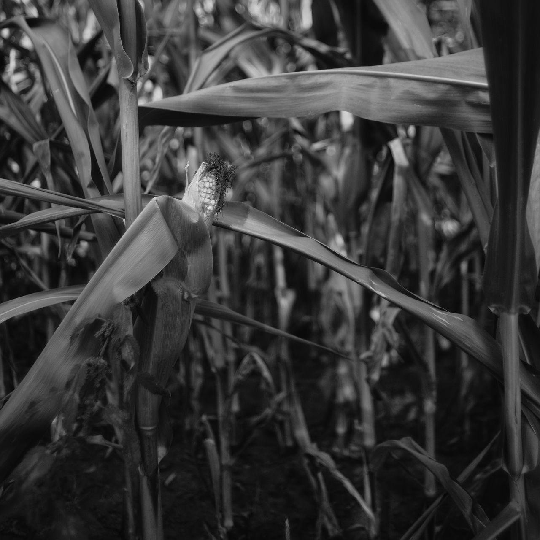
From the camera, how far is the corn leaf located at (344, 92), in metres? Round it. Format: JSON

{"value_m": 0.83}

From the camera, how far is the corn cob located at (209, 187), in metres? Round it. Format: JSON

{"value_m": 0.74}

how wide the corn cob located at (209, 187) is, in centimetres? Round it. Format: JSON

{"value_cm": 4}

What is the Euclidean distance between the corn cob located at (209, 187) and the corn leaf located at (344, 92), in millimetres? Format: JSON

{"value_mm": 212}

